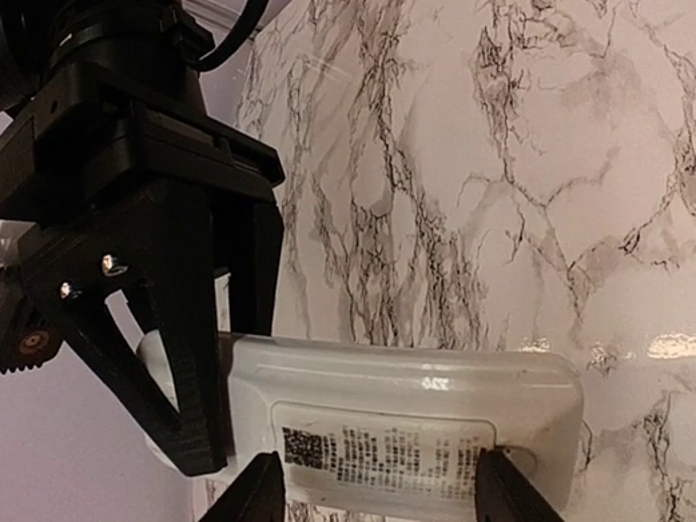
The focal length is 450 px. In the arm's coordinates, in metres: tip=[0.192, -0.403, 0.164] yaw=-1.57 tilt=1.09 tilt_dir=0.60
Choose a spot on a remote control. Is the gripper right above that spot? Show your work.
Remote control: at (393, 425)
Where the gripper would land: (403, 471)
Offset right in the image ≈ 0.002 m
Offset up in the image ≈ 0.011 m
Image right, in the arm's axes = (cos(yaw), sin(yaw)) = (cos(-1.57), sin(-1.57)) = (0.001, -1.000)
Image up, in the arm's axes = (-sin(yaw), cos(yaw)) = (1.000, 0.001)
Move = offset right * image right + offset up * image up = 0.002 * (0.001, -1.000) + 0.011 * (1.000, 0.001) = (0.011, -0.002) m
New position = tip + move = (0.192, -0.403) + (0.011, -0.002) = (0.203, -0.405) m
Length of the move = sqrt(0.011^2 + (-0.002)^2) = 0.011 m
Lined up (within 0.02 m)? 0.011 < 0.02, so yes
